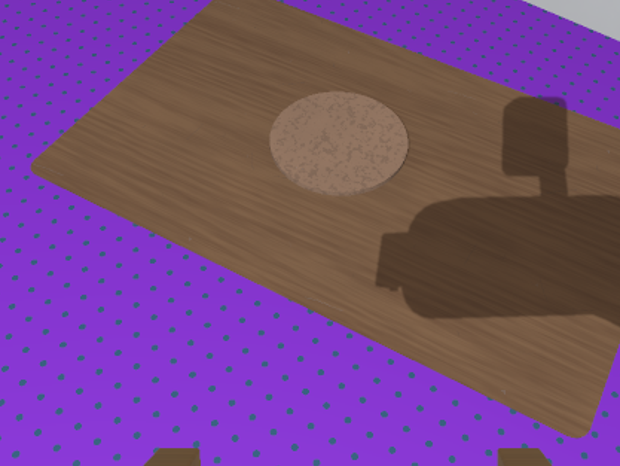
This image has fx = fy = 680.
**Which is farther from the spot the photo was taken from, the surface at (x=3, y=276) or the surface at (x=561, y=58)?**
surface at (x=561, y=58)

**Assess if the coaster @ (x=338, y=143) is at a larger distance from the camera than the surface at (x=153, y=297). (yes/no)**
Yes.

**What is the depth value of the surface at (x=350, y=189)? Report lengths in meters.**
0.456

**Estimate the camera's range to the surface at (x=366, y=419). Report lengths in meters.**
0.364

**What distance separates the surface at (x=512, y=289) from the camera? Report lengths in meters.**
0.412

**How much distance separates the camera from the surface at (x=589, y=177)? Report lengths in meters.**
0.467

